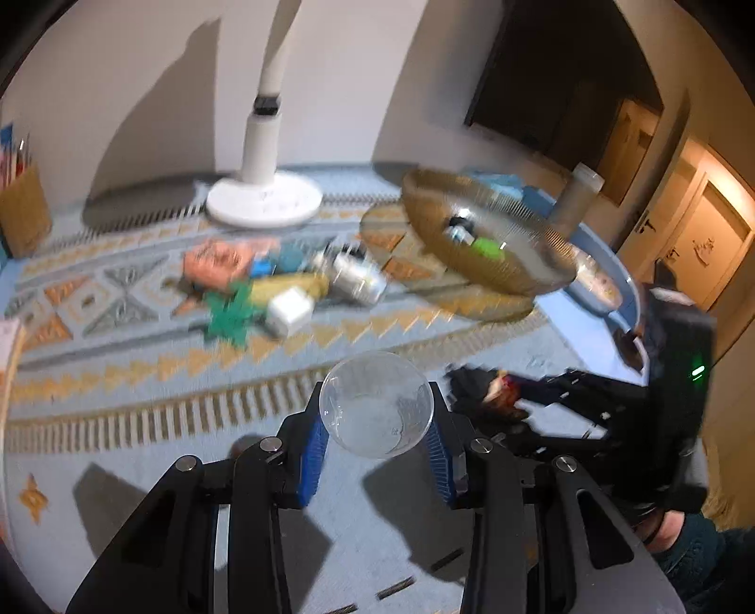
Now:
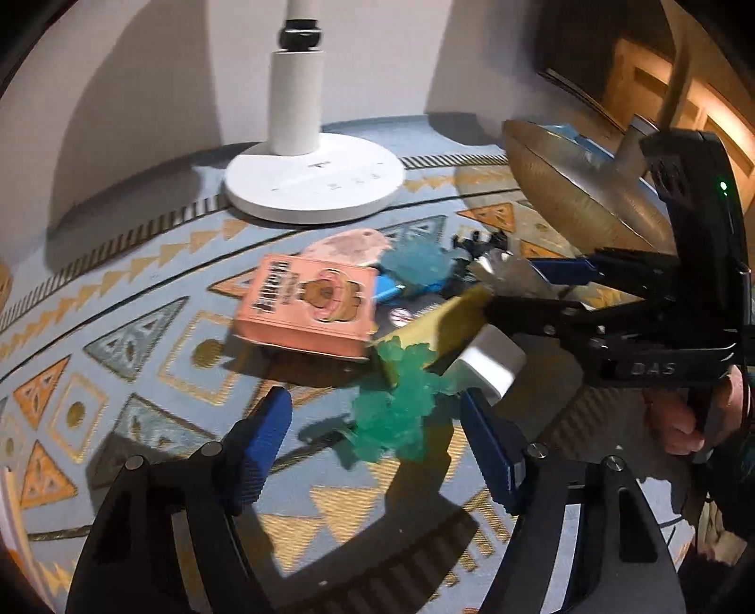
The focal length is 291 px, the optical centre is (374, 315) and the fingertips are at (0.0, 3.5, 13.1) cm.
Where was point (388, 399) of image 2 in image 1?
[228, 306]
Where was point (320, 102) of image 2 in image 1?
[276, 151]
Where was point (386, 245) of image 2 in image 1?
[275, 244]
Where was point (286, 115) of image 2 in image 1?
[251, 159]
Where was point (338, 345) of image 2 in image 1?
[219, 283]
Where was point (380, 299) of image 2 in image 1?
[259, 272]
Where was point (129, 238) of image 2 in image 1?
[143, 219]
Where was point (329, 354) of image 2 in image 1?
[215, 288]
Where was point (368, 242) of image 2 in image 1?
[267, 242]
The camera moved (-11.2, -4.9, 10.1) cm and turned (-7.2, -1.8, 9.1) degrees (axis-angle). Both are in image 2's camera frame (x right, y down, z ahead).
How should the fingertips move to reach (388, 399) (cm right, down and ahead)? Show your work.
In image 1: (228, 306)
Lens distortion: too large to triangulate
Depth by eye ≈ 10.5 cm
Right of the camera = (x - centre x) · depth / focal length = (388 - 374) · 10.5 / 291 = 0.5 cm
Down from the camera = (y - centre y) · depth / focal length = (399 - 315) · 10.5 / 291 = 3.0 cm
From the fingertips = (right, down, depth) - fingertips = (0.5, 3.0, 10.5) - (0.0, 3.5, 13.1) = (0.5, -0.5, -2.6) cm
Would closing now pinch that exact spot? maybe
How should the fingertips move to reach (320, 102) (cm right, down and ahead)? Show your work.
In image 1: (276, 151)
Lens distortion: too large to triangulate
Depth by eye ≈ 20.3 cm
Right of the camera ≈ -4.8 cm
Down from the camera ≈ -18.8 cm
From the fingertips = (right, down, depth) - fingertips = (-4.8, -18.8, 20.3) - (0.0, 3.5, 13.1) = (-4.8, -22.3, 7.2) cm
Would closing now pinch that exact spot? no
